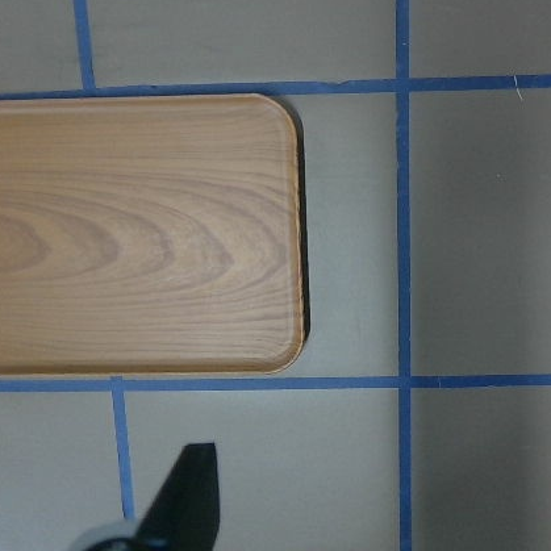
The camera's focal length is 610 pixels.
Query: how far ahead of the gripper tips is the tray at 113,234 along its axis
[A] 13.2 in
[B] 7.0 in
Result: A
Query: the move, not forward, that aims the claw at the tray at 113,234?
[A] 8.1 in left, 1.0 in up
[B] 8.1 in right, 1.0 in up
[C] 8.1 in left, 1.0 in down
[D] 8.1 in right, 1.0 in down
Result: A
